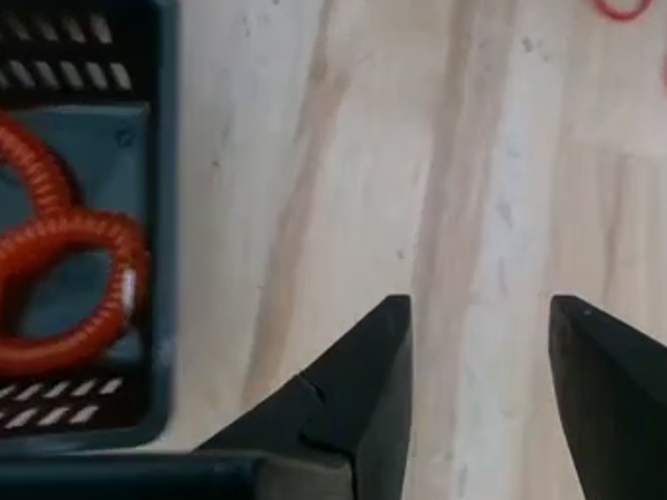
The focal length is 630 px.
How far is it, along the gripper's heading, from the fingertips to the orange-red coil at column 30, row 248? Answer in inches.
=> approx. 2.5 inches
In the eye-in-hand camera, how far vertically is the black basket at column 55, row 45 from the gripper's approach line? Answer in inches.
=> up 1.5 inches
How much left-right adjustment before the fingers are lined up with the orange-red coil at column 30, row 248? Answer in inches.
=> left 4.7 inches
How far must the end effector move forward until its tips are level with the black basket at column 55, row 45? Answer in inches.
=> approx. 3.2 inches
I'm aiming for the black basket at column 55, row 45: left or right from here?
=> left
